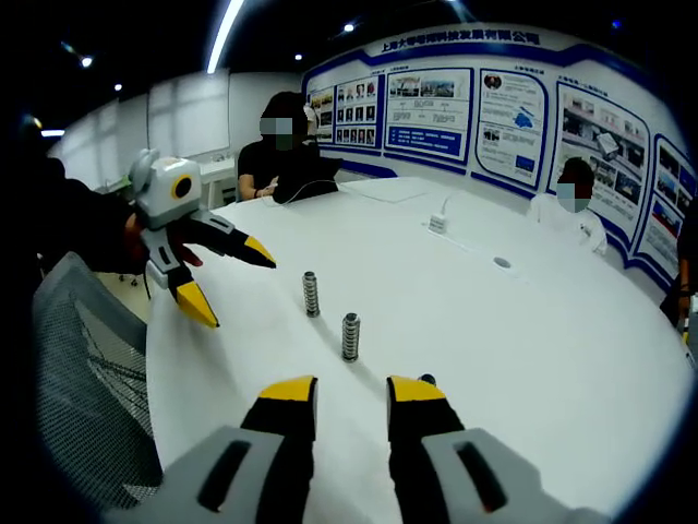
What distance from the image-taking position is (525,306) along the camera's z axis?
11.28 inches

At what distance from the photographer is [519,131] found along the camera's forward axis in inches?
51.53

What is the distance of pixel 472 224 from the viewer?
57.3 centimetres

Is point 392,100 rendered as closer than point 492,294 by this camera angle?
No

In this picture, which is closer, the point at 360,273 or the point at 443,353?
the point at 443,353

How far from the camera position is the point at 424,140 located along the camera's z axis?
7.130ft

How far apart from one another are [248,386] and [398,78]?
3.102 m

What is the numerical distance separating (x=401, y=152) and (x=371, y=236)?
251.9cm

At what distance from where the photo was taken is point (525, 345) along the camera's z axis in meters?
0.223

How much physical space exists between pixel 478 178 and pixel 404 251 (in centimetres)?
203.3

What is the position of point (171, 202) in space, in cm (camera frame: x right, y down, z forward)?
(-18.6, -6.9, 17.4)

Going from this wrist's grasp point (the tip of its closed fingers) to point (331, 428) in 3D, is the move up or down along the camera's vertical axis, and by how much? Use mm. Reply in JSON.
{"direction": "down", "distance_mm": 69}

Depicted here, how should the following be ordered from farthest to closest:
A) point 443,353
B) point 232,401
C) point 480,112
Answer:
point 480,112 → point 443,353 → point 232,401

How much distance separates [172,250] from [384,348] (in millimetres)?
240

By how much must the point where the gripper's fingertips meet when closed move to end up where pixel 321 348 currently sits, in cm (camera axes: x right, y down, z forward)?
(-3.7, 2.1, 10.5)

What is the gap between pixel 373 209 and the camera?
2.016 feet

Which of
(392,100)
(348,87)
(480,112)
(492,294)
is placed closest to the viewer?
(492,294)

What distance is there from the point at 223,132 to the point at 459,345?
473.9 centimetres

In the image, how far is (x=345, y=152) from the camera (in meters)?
3.357

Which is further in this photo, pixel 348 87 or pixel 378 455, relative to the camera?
pixel 348 87

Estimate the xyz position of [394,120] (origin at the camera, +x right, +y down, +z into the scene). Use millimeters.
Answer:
(509, -1838, 2375)

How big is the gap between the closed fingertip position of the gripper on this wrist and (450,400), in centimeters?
11.9

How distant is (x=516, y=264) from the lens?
39.6cm

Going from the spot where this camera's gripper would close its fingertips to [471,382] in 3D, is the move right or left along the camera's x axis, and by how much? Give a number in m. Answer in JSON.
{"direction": "right", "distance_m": 0.117}

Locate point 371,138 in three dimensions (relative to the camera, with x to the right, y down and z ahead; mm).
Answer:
(254, -1818, 2802)

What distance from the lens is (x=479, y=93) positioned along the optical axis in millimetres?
1418

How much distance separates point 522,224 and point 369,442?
83.2 centimetres
